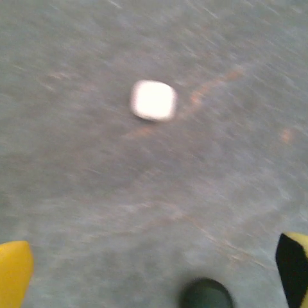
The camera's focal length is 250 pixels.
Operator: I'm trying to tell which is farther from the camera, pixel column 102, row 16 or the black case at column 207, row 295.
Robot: It's pixel column 102, row 16.
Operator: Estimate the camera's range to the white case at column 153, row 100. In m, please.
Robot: Approximately 0.284 m.
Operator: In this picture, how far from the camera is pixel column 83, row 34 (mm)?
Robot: Its depth is about 340 mm.
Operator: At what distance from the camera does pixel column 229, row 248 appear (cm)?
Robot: Roughly 24.7 cm from the viewpoint.
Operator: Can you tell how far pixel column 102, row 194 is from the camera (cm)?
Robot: The camera is 26.2 cm from pixel column 102, row 194.
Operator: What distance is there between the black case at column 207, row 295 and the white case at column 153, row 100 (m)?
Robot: Best guess: 0.200 m.
